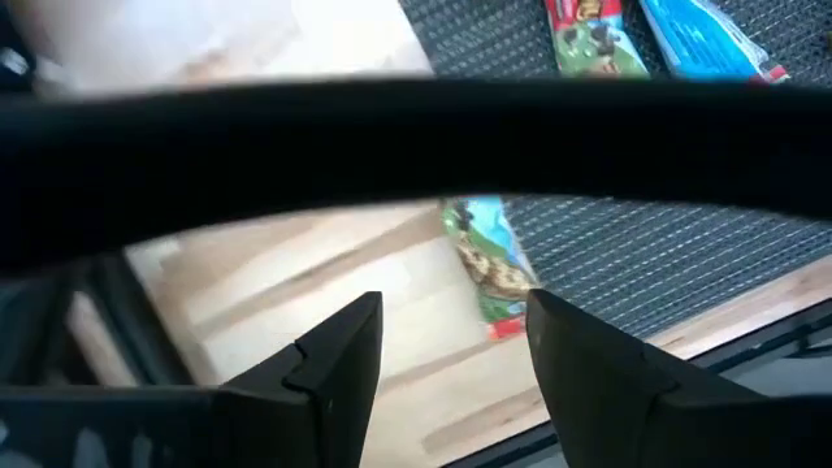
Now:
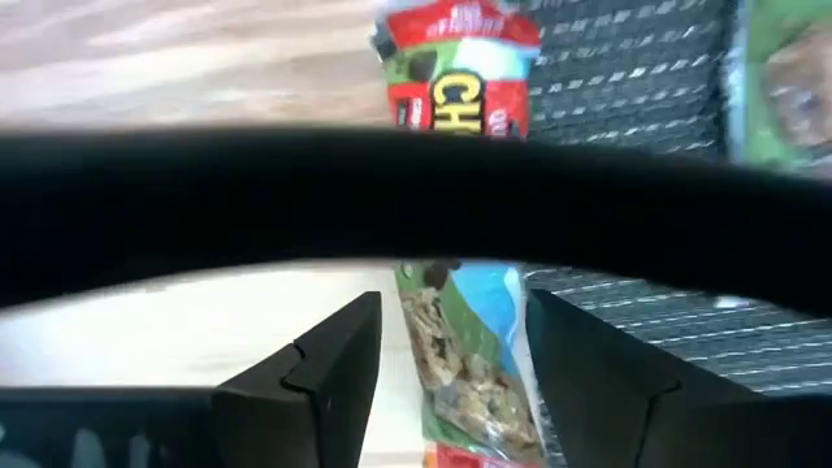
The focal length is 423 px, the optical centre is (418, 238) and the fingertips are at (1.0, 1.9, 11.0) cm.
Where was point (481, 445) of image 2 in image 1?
[516, 302]
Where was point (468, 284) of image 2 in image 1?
[481, 226]
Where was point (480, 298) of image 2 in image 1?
[490, 233]
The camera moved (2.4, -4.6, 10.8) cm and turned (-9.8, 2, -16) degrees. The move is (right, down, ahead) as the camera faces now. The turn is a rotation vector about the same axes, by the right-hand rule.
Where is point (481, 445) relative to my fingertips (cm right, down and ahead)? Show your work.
Same point in image 1: (516, 302)
Lens distortion: small
Corrected for the turn = (516, 302) rotated by (9.8, -2, 16) degrees = (488, 252)
Shift in y = 252 − 445 = -193 px
Pixels from centre = 252 − 238 = 14 px
Depth = (focal length × move down − pixels from centre × move ahead) / shift = (423 × (-4.6) − 14 × 10.8) / (-193) = (-1945.8 − 151.2) / (-193) = -2097 / (-193) = 10.9 cm
Right of the camera = (x − centre x) × depth / focal length = (481 − 418) × 10.9 / 423 = 1.6 cm
Down from the camera = (y − centre y) × depth / focal length = (445 − 238) × 10.9 / 423 = 5.3 cm
From the fingertips = (right, down, depth) − fingertips = (1.6, 5.3, 10.9) − (1.0, 1.9, 11.0) = (0.6, 3.4, -0.1) cm
Between the fingers? no
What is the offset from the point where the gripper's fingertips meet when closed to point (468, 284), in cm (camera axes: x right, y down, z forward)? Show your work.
Same point in image 1: (481, 226)
Lens distortion: small
Corrected for the turn = (481, 226) rotated by (9.8, -2, 16) degrees = (478, 170)
Shift in y = 170 − 284 = -114 px
Pixels from centre = 170 − 238 = -68 px
Depth = (focal length × move down − pixels from centre × move ahead) / shift = (423 × (-4.6) − (-68) × 10.8) / (-114) = (-1945.8 − (-734.4)) / (-114) = -1211.4 / (-114) = 10.6 cm
Right of the camera = (x − centre x) × depth / focal length = (468 − 418) × 10.6 / 423 = 1.3 cm
Down from the camera = (y − centre y) × depth / focal length = (284 − 238) × 10.6 / 423 = 1.2 cm
From the fingertips = (right, down, depth) − fingertips = (1.3, 1.2, 10.6) − (1.0, 1.9, 11.0) = (0.3, -0.7, -0.4) cm
Between the fingers? yes
